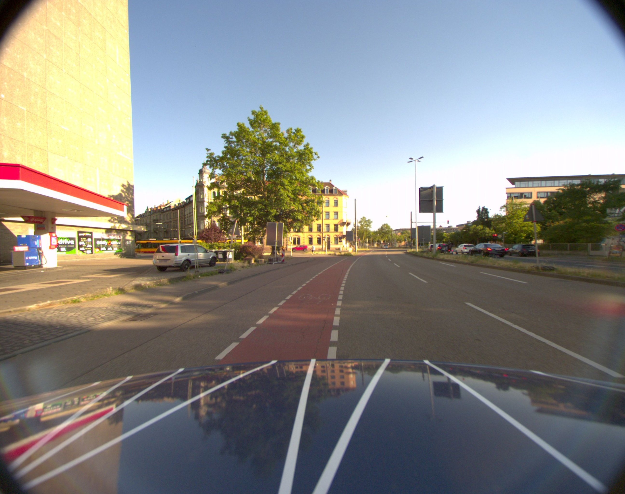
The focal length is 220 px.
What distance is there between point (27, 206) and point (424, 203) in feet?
94.3

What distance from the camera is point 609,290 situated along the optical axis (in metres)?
6.80

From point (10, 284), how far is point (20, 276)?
10.5 feet

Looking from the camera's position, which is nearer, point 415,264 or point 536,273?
point 536,273

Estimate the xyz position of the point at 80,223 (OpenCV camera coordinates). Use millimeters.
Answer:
(-23415, -2605, 22041)

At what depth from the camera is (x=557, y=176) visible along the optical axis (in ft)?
224

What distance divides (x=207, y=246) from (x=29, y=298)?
13.0 m

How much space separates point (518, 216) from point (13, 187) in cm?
5638

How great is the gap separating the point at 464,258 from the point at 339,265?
916 cm

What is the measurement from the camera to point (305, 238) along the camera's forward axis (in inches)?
2341

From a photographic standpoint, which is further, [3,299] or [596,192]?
[596,192]

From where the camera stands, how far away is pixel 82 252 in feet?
74.0

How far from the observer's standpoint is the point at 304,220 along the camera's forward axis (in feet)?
85.3

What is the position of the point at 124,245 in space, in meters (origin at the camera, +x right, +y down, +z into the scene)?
(-23.84, -0.49, 27.67)

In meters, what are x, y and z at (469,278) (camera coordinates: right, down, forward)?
(6.82, 1.29, 9.62)

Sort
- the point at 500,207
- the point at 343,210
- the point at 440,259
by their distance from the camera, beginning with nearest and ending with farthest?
the point at 440,259 → the point at 500,207 → the point at 343,210

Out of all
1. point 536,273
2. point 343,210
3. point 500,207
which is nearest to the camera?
point 536,273

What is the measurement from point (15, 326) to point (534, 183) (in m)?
104

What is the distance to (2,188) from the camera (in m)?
8.09

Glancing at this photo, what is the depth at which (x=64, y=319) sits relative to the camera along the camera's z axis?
16.9ft

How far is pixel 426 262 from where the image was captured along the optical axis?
1781cm

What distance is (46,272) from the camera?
1309 cm
